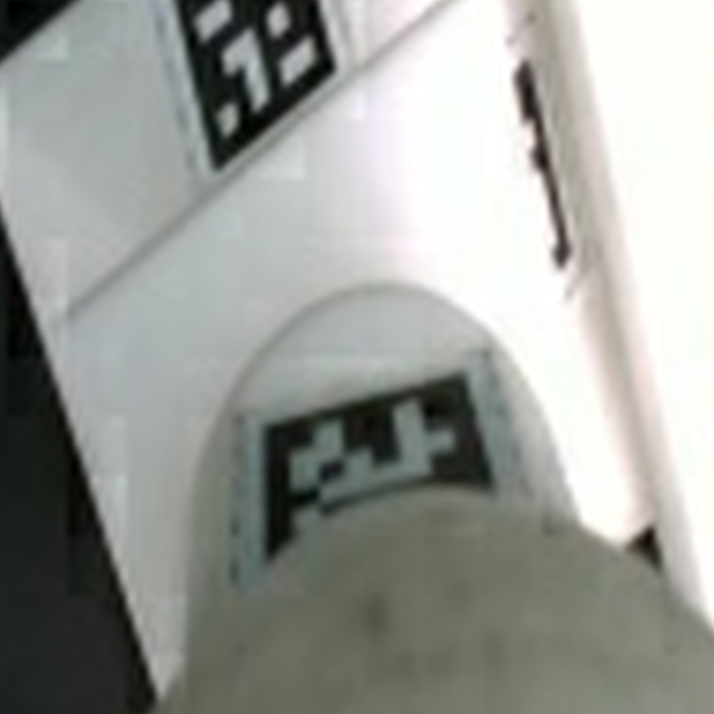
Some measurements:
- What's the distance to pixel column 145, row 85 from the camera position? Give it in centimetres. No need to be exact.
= 19
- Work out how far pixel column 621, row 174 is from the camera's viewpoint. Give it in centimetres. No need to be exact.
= 17
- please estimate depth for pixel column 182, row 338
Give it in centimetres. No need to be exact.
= 18
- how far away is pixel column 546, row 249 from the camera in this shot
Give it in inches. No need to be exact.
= 7
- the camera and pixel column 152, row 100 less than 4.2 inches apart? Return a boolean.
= false
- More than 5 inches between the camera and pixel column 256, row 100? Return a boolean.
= true
